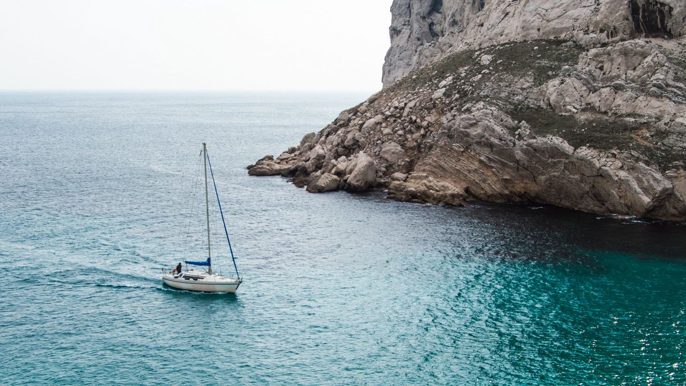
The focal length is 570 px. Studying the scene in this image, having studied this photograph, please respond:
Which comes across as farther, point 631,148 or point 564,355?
point 631,148

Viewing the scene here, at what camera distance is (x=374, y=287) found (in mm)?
55875

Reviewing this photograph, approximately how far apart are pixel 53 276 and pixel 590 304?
52122mm

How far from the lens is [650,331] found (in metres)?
46.2

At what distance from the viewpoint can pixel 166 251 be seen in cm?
6531

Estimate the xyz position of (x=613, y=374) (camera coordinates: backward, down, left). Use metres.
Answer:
(-40.59, 12.99, -19.37)

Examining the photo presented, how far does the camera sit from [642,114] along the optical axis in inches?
3041

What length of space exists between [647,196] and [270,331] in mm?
51496

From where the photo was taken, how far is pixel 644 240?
66.6 m

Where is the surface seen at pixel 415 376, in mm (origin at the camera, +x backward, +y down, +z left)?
(-41031, 13251, -5258)

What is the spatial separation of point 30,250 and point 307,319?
35.9 m

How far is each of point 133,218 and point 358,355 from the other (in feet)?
152

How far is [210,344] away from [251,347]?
11.0 ft

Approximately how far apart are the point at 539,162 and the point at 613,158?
983 centimetres

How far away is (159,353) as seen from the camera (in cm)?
4378

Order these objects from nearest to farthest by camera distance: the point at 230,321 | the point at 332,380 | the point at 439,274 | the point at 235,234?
1. the point at 332,380
2. the point at 230,321
3. the point at 439,274
4. the point at 235,234

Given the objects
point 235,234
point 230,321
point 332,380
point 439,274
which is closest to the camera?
point 332,380

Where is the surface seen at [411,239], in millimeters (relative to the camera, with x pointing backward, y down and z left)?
(-69312, 5670, -8357)

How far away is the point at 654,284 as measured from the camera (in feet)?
181

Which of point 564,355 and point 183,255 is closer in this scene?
point 564,355

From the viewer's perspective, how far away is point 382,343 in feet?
149

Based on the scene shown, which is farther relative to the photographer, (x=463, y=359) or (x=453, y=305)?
(x=453, y=305)

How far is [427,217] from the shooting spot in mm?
78312
